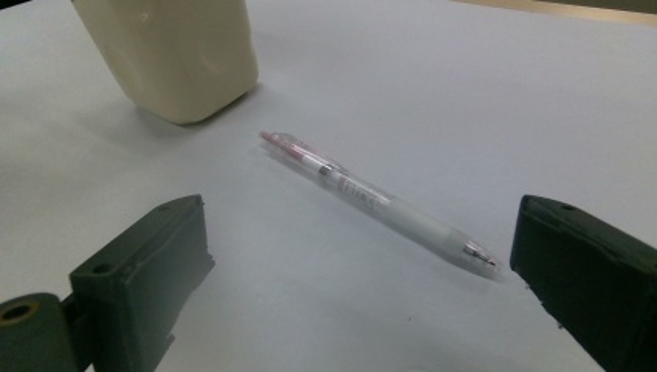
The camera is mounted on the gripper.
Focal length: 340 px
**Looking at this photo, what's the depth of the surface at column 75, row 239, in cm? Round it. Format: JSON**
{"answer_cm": 17}

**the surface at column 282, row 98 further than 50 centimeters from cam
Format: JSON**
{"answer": false}

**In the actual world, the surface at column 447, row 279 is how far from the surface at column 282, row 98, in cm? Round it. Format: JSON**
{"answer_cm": 17}

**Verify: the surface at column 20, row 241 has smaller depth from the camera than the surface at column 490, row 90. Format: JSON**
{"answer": true}

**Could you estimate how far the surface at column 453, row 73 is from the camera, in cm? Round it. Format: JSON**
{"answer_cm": 26}

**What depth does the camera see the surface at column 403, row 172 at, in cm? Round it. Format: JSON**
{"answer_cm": 19}

